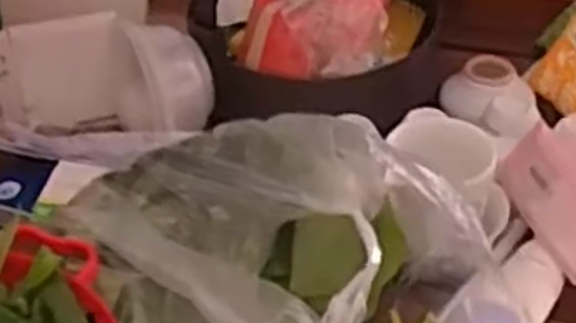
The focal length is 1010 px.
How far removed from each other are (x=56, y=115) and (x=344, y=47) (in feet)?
0.786

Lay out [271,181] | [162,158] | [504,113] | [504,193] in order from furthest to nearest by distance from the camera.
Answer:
[504,113] → [504,193] → [162,158] → [271,181]

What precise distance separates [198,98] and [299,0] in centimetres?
10.7

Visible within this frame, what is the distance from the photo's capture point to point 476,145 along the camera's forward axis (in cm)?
65.5

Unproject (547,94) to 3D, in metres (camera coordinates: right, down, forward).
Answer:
(0.216, -0.055, 0.834)

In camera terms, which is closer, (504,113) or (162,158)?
(162,158)

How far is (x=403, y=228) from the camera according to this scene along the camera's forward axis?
619mm

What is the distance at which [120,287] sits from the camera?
1.791 feet

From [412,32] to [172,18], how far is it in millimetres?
234

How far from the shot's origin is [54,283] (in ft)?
1.731

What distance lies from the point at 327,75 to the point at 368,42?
0.201 ft

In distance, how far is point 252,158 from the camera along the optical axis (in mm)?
567

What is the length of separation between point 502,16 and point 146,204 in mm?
521

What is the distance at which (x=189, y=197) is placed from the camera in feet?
1.892

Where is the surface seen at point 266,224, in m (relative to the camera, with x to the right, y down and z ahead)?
(-0.011, 0.032, 0.518)

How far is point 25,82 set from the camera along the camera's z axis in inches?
32.84

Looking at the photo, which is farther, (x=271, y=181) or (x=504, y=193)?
(x=504, y=193)

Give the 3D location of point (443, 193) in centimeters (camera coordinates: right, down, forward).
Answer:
(8.3, 1.7, 54.4)

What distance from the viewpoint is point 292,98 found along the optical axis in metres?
0.804

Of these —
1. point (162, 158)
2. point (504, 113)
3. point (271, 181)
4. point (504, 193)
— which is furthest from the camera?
point (504, 113)

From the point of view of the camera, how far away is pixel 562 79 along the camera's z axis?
0.818 meters

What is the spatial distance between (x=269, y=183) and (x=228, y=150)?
0.066 metres
